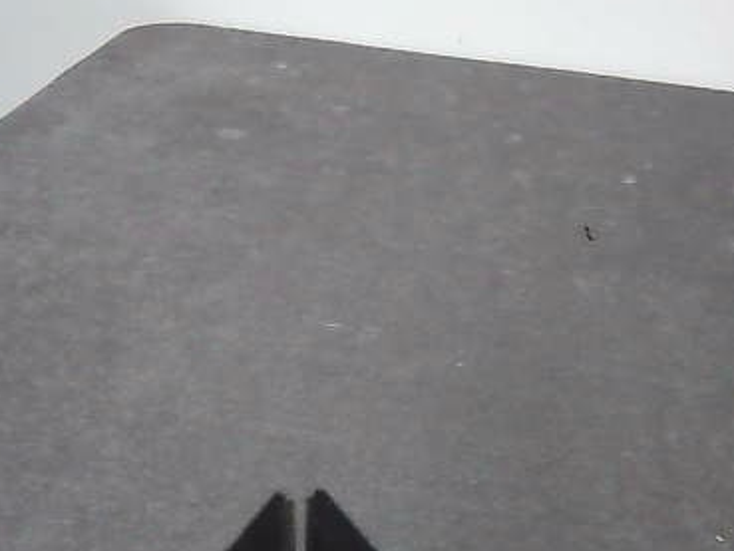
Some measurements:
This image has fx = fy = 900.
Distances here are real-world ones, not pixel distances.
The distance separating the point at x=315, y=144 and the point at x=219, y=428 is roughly 26.3 centimeters.
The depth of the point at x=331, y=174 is 50.1 centimeters.
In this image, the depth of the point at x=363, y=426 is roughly 31.9 centimeters.
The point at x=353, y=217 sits 45.8 centimeters from the camera.
